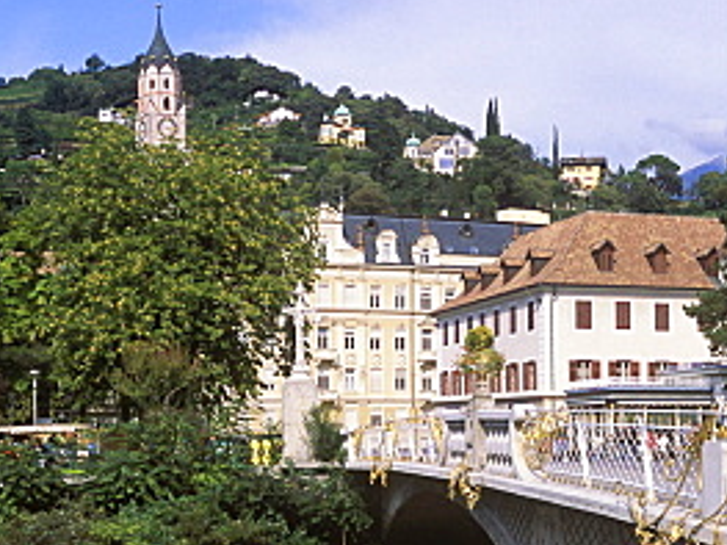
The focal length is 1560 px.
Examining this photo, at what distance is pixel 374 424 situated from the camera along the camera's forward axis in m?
34.0

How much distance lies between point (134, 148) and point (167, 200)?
1.82 metres

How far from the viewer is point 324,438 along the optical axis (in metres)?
34.0

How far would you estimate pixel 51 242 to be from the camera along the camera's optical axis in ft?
127

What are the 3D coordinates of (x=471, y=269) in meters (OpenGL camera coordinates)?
(5.50, 0.14, -78.73)

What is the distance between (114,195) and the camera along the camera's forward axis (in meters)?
36.5

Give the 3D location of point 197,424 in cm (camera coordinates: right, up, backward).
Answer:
(-322, -305, -3213)

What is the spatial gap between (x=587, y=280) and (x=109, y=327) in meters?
27.3

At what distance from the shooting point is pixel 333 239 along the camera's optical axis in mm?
76882

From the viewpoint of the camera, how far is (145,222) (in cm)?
3688

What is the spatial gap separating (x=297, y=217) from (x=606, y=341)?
21408 mm

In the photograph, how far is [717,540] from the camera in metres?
10.8

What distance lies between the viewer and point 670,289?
2352 inches

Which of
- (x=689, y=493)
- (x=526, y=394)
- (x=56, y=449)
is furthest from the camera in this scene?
(x=526, y=394)

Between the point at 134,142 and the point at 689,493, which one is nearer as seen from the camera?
the point at 689,493

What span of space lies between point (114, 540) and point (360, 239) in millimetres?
51026

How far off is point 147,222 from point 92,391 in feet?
13.2

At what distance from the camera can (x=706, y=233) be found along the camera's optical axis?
6152cm

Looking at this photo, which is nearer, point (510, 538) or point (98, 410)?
point (510, 538)

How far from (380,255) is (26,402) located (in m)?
34.8

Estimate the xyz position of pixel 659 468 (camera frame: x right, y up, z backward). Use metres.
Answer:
(2.66, -1.77, -13.80)

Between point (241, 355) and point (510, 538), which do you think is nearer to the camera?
point (510, 538)

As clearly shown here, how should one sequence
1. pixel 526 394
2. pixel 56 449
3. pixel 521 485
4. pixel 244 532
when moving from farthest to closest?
pixel 526 394 → pixel 56 449 → pixel 244 532 → pixel 521 485
